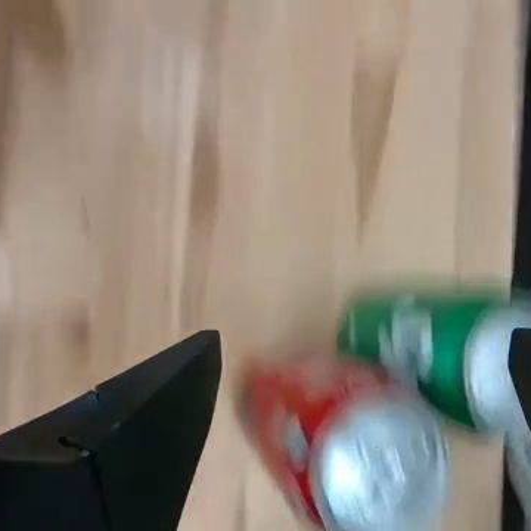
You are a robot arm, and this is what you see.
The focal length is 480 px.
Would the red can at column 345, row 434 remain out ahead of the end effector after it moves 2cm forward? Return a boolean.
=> true
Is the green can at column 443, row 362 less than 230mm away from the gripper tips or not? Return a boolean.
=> true
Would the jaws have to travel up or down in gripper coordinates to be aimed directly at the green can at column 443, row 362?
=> down
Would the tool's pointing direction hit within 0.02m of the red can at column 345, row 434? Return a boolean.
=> false
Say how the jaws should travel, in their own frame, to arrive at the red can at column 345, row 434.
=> left 0.3cm, down 5.6cm, forward 4.1cm
